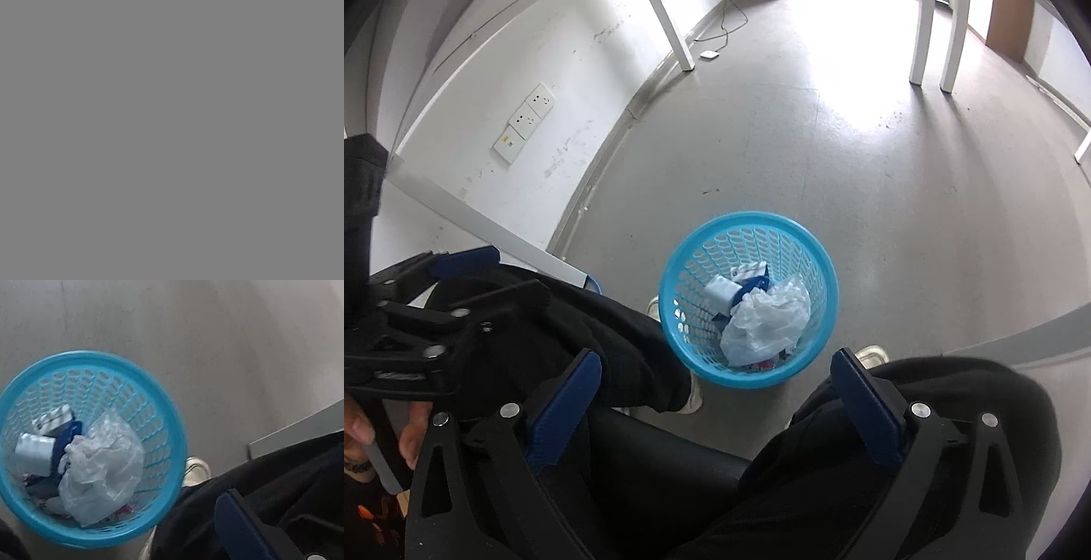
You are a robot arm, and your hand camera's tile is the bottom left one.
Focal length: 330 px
Q1. From the camera, how far is the white box located at (35,453)? Give it in m. A rough figure will do. Use a full sentence.
A1. The camera's distance to the white box located at (35,453) comes out to 0.47 m.

Q2. I need to know: is point (276,403) nearer the camera than point (48,475) is?
A2. no

Q3. Does the camera see point (35,287) from a shorter distance than point (168,311)?
A3. yes

Q4. Range to point (330,302)? Give it in m. A rough figure will do. Use a full sentence.
A4. The distance between the lens and point (330,302) is 1.24 m.

Q5. At what distance from the camera does point (304,511) appear? Give it in m. A rough figure will do. Use a full sentence.
A5. Along the camera's viewing axis, point (304,511) is 0.24 m out.

Q6. what is distance of point (11,391) to the camera
Give it in m. A rough figure will do. Use a full sentence.
A6. The distance between the lens and point (11,391) is 0.37 m.

Q7. Could you tell me how far apart point (35,287) and the white box located at (35,453) really are? Give it in m. A rough figure will do. Use a full sentence.
A7. The direct distance between point (35,287) and the white box located at (35,453) works out to 0.47 m.

